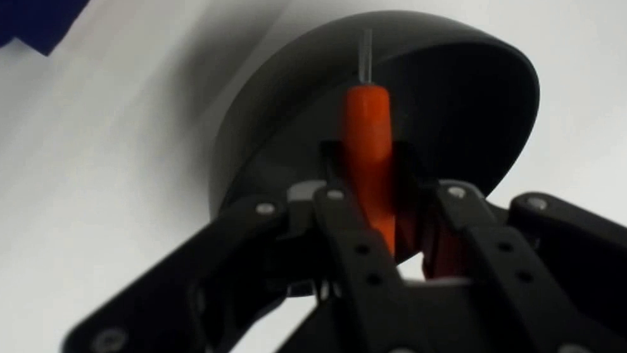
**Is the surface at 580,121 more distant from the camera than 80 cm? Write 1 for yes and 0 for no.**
0

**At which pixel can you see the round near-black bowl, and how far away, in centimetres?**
284,85, 19.4 cm

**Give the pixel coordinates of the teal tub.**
not in frame

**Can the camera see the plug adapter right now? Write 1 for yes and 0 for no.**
0

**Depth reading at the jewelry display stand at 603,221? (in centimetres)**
no jewelry display stand in view

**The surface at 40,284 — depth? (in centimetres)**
27.3

